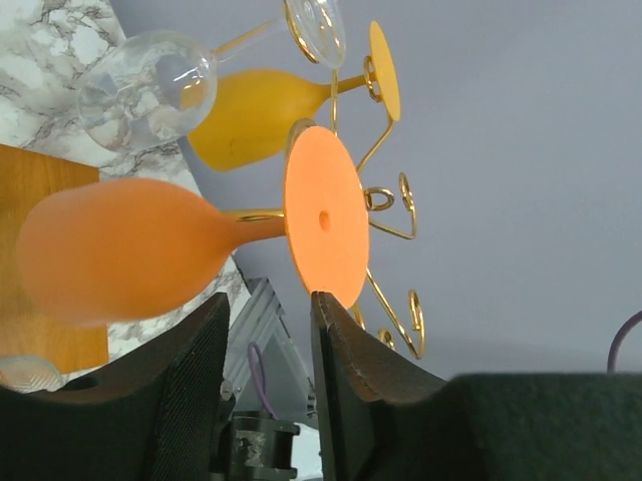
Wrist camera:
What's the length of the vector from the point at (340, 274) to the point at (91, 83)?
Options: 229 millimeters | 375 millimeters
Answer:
229 millimeters
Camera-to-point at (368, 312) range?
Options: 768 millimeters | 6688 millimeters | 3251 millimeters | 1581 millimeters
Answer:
768 millimeters
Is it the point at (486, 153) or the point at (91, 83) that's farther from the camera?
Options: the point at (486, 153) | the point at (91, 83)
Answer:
the point at (486, 153)
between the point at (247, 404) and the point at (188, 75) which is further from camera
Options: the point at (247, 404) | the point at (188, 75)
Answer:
the point at (247, 404)
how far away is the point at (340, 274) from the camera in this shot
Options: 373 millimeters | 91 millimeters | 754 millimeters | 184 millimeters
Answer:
184 millimeters
